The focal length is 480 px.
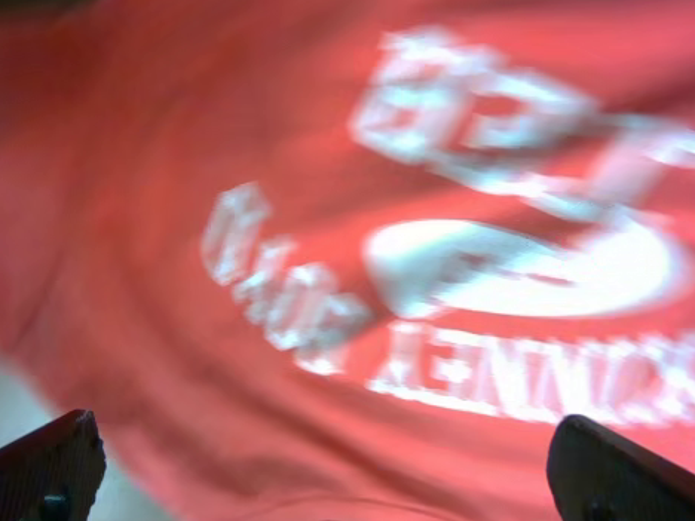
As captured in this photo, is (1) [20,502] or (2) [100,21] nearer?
(1) [20,502]

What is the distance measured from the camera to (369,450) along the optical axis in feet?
0.839

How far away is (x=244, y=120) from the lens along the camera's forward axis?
22.7 cm

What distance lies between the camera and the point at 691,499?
0.064 m

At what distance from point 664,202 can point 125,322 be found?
0.884 ft

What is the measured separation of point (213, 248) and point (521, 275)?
150mm

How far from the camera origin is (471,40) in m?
0.204

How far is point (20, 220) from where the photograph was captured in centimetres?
25.9

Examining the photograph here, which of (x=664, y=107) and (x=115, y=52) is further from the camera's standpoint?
(x=115, y=52)

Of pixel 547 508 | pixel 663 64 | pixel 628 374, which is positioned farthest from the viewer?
pixel 547 508

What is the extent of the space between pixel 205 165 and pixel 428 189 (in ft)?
0.356

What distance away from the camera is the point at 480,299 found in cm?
22.8

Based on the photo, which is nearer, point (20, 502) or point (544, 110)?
point (20, 502)

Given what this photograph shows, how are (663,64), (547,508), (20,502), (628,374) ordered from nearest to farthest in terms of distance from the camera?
1. (20,502)
2. (663,64)
3. (628,374)
4. (547,508)

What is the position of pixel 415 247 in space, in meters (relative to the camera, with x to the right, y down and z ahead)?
(0.031, -0.006, 0.228)

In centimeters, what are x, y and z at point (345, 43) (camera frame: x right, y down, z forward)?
(-0.1, -9.6, 21.2)

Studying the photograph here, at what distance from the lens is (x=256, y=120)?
0.741 feet

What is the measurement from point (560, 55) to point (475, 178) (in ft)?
0.193

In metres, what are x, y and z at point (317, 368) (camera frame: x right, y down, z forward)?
(-0.016, 0.056, 0.250)

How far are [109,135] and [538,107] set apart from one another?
0.672 ft

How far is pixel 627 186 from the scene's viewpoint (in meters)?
0.208

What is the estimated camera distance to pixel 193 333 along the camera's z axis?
25.7 centimetres

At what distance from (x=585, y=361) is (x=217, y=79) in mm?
217
